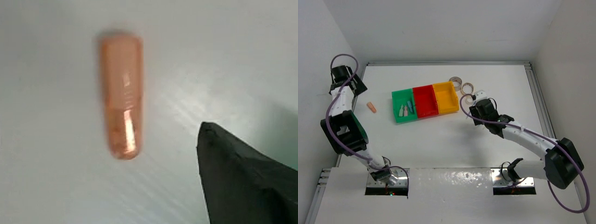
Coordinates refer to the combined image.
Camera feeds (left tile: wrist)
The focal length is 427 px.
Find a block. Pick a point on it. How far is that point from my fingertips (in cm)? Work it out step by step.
Where the fingertips would meet: at (95, 129), depth ≈ 14.9 cm
Block: at (121, 93), depth ≈ 28.7 cm
Forward = object depth − fingertip depth = 28.7 − 14.9 = 13.8 cm
Right of the fingertips ≈ 1.2 cm
Down from the fingertips ≈ -0.9 cm
Distance = √(forward² + right² + down²) = √(13.8² + 1.2² + (-0.9)²) = 13.9 cm
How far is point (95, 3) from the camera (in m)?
0.285
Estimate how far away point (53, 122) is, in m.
0.294
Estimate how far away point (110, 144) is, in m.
0.298
